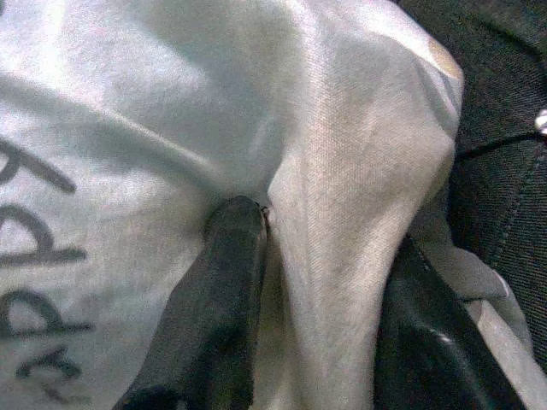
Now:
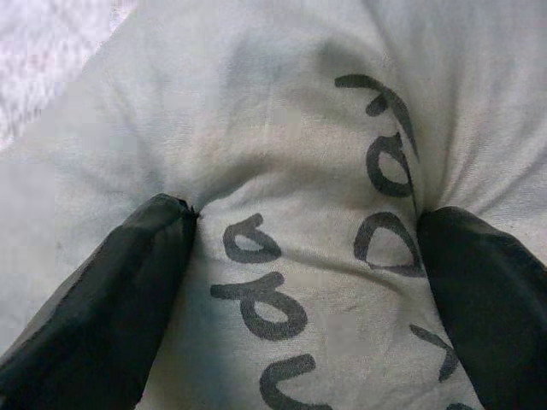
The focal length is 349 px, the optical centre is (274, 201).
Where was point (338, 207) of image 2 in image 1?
out of view
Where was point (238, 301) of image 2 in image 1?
out of view
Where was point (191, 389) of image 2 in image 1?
out of view
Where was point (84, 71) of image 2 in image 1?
out of view
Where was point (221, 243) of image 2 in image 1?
out of view
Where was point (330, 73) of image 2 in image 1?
out of view
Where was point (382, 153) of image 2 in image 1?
out of view
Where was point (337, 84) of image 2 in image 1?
out of view
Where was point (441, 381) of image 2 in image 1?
out of view
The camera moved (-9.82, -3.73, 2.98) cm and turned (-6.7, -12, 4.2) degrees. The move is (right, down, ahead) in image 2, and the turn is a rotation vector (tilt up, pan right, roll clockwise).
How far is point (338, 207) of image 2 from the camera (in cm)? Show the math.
Same point in image 1: out of view, so can't triangulate
Depth ≈ 8.7 cm
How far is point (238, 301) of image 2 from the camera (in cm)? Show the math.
Same point in image 1: out of view, so can't triangulate
Depth ≈ 8.5 cm
